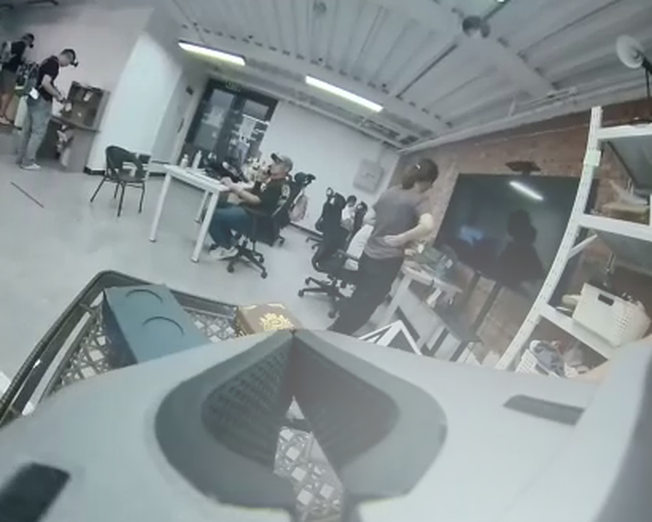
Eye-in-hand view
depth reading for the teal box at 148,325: 1.3 ft
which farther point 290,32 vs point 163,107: Point 163,107
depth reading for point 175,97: 11.5 ft
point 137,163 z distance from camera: 7.4 ft
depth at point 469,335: 5.1 ft
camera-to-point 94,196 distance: 6.3 ft
